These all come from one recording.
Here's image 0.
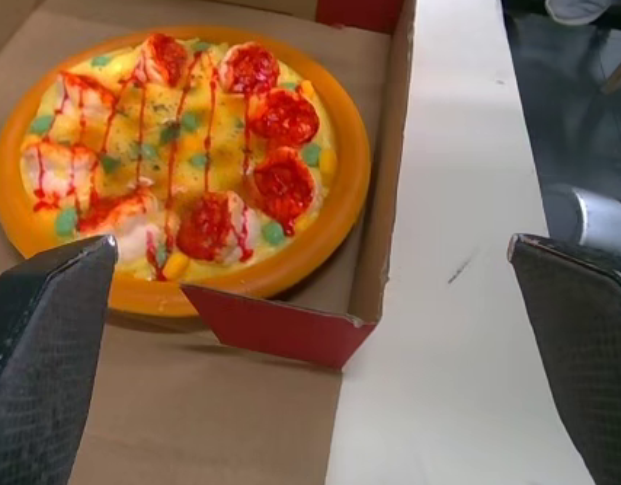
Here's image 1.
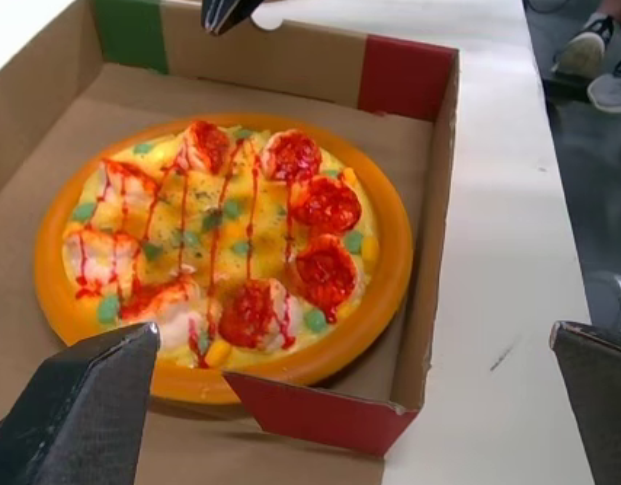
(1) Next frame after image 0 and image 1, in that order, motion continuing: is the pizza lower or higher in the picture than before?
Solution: Lower.
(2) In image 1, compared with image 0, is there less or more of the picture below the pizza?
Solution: Less.
